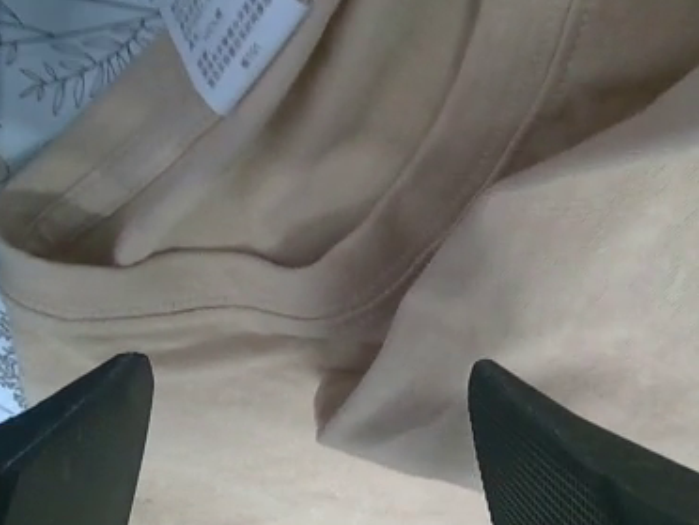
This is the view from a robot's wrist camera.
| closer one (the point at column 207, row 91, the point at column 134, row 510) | the point at column 207, row 91 |
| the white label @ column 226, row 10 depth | 136 millimeters |
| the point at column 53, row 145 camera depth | 173 millimeters |
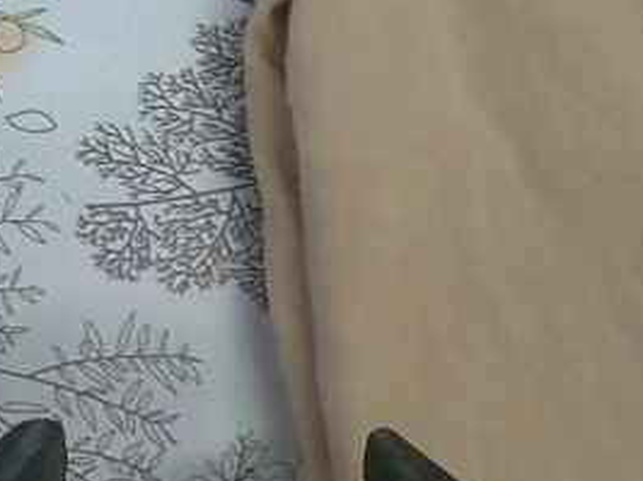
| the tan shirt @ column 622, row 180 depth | 194 millimeters |
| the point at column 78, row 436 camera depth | 176 millimeters |
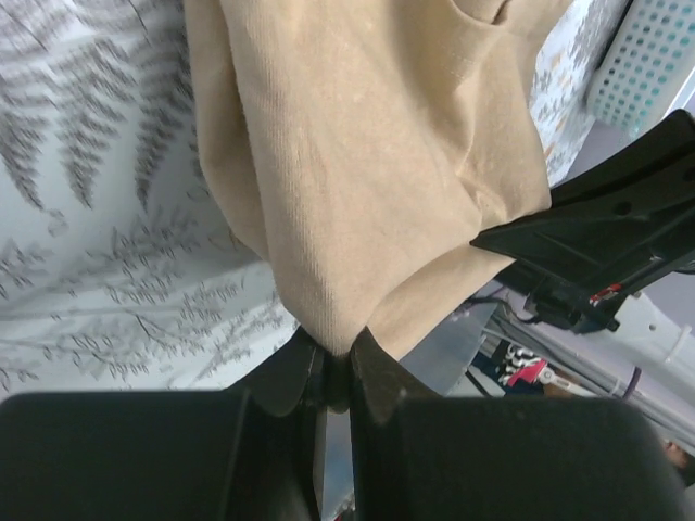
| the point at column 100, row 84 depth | 110 millimeters |
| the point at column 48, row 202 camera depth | 115 millimeters |
